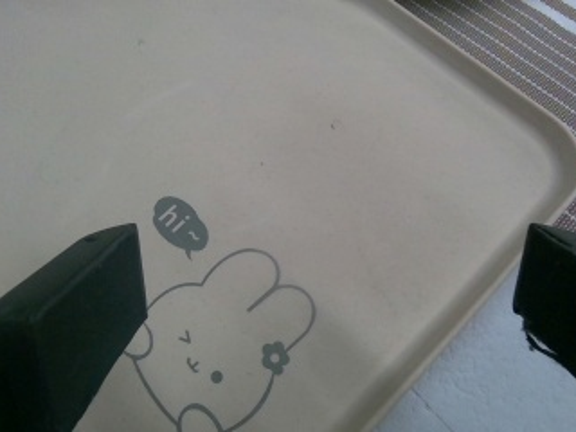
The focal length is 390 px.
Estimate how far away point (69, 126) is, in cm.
19.9
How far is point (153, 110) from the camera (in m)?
0.206
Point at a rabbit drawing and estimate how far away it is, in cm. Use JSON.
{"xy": [218, 342], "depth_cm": 15.7}
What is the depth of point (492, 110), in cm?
21.7
